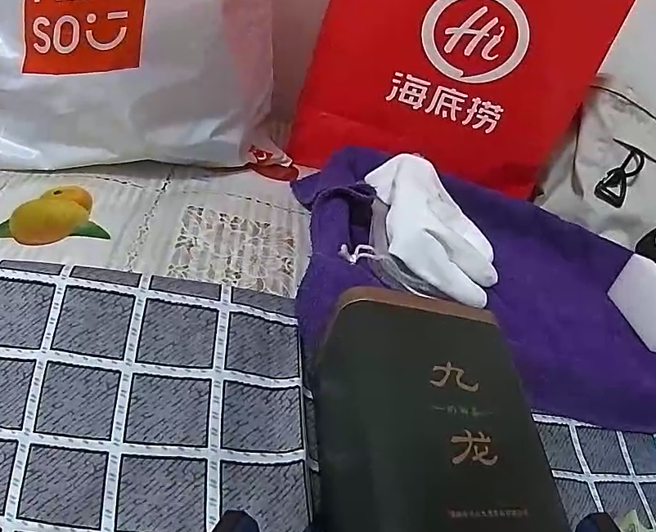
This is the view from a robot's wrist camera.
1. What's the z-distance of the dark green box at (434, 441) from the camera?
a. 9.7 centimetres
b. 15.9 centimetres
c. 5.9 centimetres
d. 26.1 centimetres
b
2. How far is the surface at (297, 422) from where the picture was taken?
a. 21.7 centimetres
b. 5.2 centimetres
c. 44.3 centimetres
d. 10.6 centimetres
a
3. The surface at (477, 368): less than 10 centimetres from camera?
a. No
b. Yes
a
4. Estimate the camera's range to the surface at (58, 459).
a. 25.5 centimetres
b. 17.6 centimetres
b
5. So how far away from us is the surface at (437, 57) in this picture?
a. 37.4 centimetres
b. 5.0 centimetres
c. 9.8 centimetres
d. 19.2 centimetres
a
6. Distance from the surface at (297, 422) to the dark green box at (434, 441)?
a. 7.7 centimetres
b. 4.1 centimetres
a
